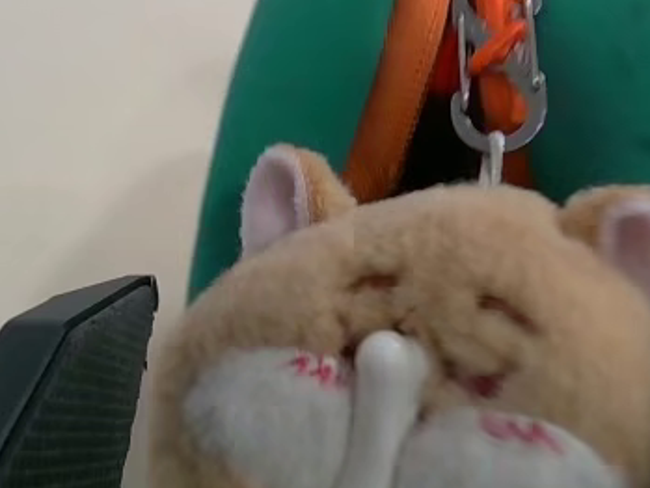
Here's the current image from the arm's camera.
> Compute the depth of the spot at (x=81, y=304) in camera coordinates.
82 mm
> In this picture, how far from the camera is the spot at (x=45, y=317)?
78 mm
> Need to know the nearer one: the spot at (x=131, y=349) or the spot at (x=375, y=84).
The spot at (x=131, y=349)
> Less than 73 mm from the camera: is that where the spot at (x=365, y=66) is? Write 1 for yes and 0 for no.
0
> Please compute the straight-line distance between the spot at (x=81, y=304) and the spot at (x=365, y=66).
64 mm
